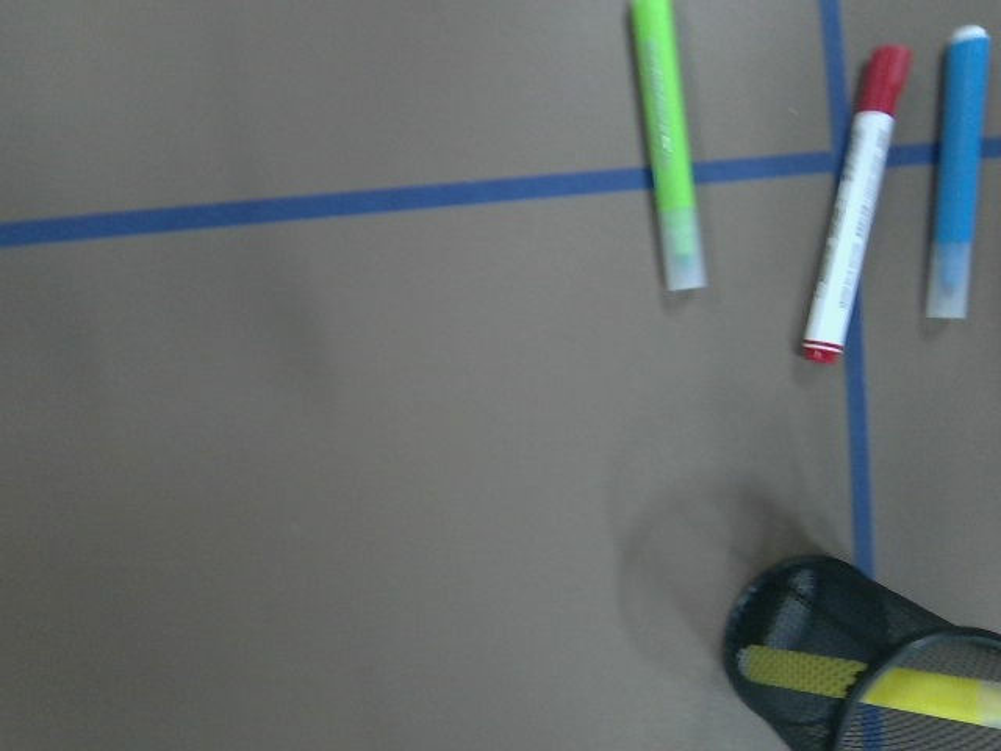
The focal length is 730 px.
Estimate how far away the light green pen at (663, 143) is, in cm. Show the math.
True size ≈ 1.6 cm
Edge pixels: (648, 146), (686, 141)
Size in pixels = sqrt((686 - 648)^2 + (146 - 141)^2) = 38 px
Depth = focal length * true size / size in pixels = 730 * 1.6 / 38 = 30.7 cm
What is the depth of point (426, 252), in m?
0.313
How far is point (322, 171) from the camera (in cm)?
30.6
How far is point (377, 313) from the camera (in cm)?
31.2
